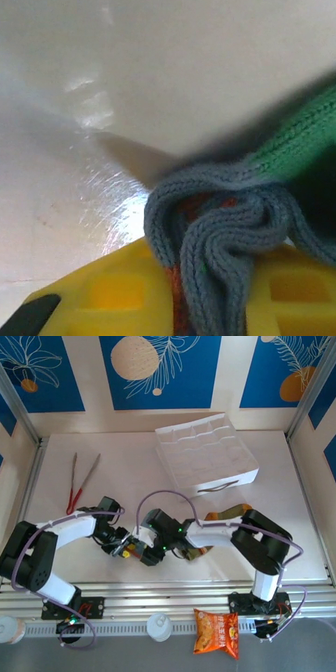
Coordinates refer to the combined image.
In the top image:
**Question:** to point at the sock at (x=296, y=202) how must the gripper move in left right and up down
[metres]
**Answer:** right: 0.016 and up: 0.027

